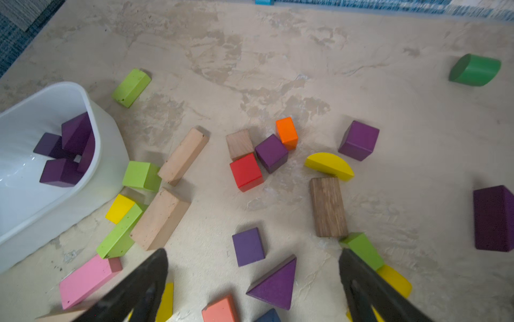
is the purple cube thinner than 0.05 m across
yes

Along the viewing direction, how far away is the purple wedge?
Roughly 0.170 m from the viewpoint.

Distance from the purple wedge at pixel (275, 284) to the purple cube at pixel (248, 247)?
Best guess: 0.043 m.

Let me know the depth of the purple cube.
Somewhere near 0.195 m.

